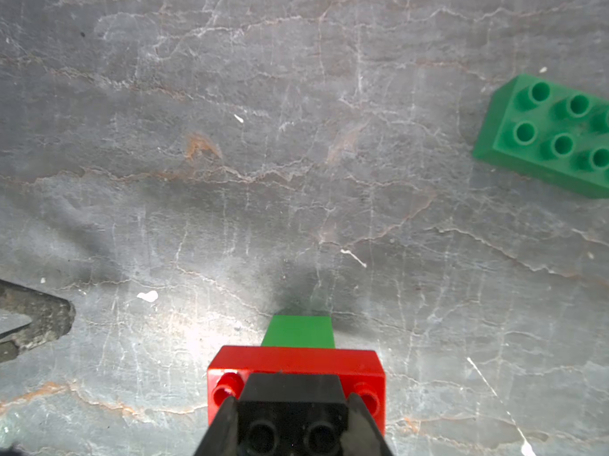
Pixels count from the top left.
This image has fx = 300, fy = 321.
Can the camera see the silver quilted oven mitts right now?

no

Where in the image can you see the loose green oblong brick?

(573, 137)

